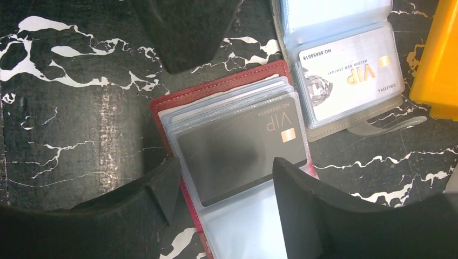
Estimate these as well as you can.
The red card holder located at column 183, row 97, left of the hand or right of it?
left
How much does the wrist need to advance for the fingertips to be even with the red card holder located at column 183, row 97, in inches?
1.5
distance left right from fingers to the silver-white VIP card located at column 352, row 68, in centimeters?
right 10.5
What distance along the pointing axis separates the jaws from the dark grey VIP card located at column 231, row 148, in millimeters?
12
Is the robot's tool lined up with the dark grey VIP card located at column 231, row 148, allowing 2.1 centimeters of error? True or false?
true
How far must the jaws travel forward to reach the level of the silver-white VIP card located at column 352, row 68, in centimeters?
7.2
